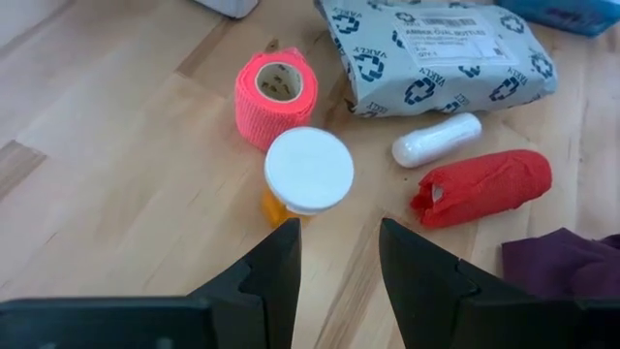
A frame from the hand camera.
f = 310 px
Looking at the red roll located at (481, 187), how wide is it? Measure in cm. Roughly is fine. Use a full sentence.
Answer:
The red roll located at (481, 187) measures 4 centimeters across.
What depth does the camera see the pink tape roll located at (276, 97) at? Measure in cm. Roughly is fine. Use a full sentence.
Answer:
In this image, the depth of the pink tape roll located at (276, 97) is roughly 20 centimeters.
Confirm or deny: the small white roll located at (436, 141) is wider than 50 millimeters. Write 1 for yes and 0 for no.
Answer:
0
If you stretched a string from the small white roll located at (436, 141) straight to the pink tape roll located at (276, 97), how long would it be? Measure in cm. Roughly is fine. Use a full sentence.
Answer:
The actual distance between the small white roll located at (436, 141) and the pink tape roll located at (276, 97) is close to 13 centimeters.
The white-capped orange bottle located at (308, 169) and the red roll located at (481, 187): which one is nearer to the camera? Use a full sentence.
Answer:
Between the white-capped orange bottle located at (308, 169) and the red roll located at (481, 187), the one closer to the camera is the white-capped orange bottle.
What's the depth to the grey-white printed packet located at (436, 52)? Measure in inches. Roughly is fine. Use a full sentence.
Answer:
The distance between the lens and the grey-white printed packet located at (436, 52) is 10 inches.
